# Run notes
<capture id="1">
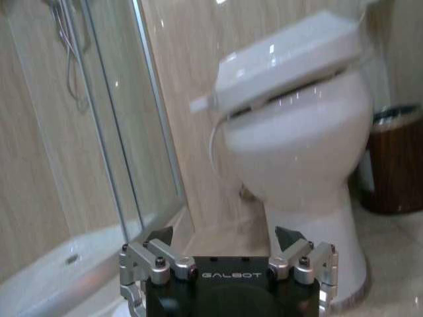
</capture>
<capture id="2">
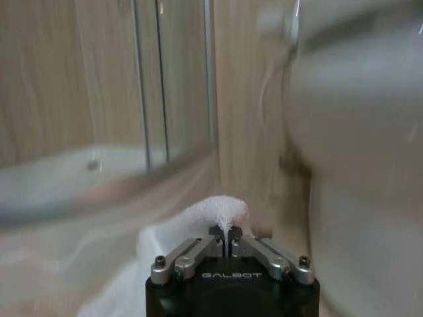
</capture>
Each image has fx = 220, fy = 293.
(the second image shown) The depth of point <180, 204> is thirty-one inches.
